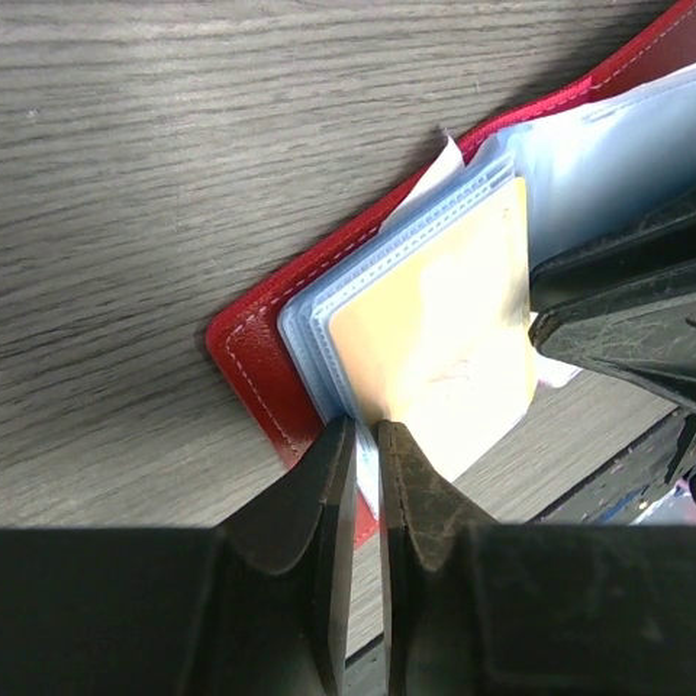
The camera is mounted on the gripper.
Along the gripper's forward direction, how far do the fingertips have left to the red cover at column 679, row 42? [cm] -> Around 8.3 cm to go.
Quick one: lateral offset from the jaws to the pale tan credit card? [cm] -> 1.5 cm to the right, roughly.
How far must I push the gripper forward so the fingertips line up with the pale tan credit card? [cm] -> 1.3 cm ahead.
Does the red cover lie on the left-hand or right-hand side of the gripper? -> For the red cover, it's right.
